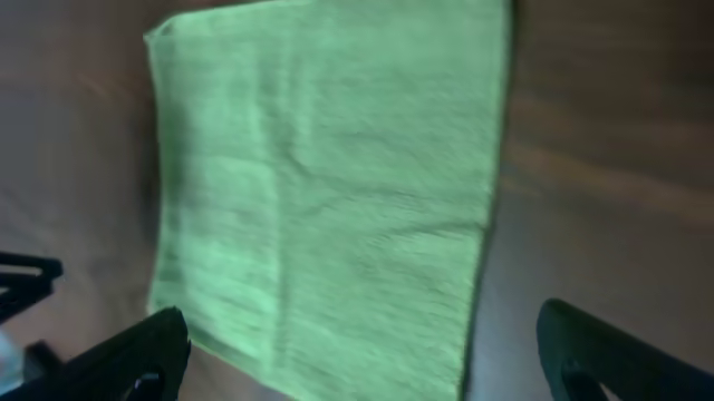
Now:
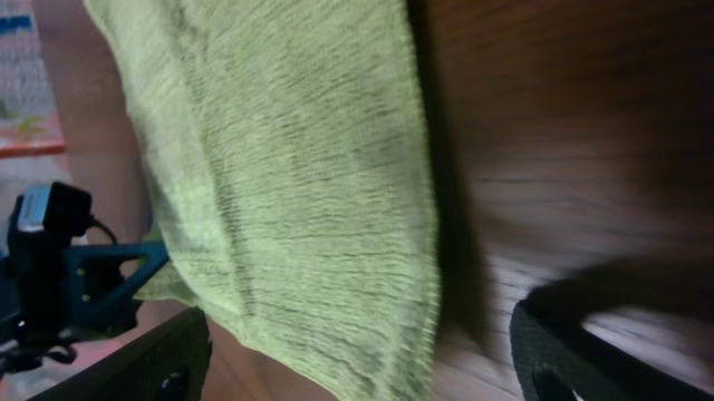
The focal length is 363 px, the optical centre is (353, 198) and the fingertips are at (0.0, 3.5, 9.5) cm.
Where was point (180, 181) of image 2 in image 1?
[223, 242]
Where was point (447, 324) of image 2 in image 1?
out of view
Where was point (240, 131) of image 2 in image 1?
[321, 252]
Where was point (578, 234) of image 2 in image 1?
out of view
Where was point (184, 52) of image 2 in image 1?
[283, 176]
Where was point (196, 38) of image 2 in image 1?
[301, 173]
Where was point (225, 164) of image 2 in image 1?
[295, 263]
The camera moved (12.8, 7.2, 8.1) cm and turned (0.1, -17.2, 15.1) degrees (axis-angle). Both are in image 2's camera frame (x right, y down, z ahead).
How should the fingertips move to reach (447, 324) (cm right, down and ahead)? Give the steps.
Match in image 1: out of view, so can't triangulate
Depth by eye ≈ 11.2 cm
Right of the camera = (x - centre x) × depth / focal length = (447 - 353) × 11.2 / 363 = 2.9 cm
Down from the camera = (y - centre y) × depth / focal length = (324 - 198) × 11.2 / 363 = 3.9 cm
Offset = (right, down, depth) - fingertips = (2.9, 3.9, 11.2) - (0.0, 3.5, 9.5) = (2.9, 0.4, 1.7) cm
Between the fingers? maybe
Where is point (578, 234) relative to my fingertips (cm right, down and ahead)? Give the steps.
Match in image 1: out of view, so can't triangulate
Depth by eye ≈ 8.1 cm
Right of the camera = (x - centre x) × depth / focal length = (578 - 353) × 8.1 / 363 = 5.0 cm
Down from the camera = (y - centre y) × depth / focal length = (234 - 198) × 8.1 / 363 = 0.8 cm
Offset = (right, down, depth) - fingertips = (5.0, 0.8, 8.1) - (0.0, 3.5, 9.5) = (5.0, -2.7, -1.4) cm
Between the fingers? no
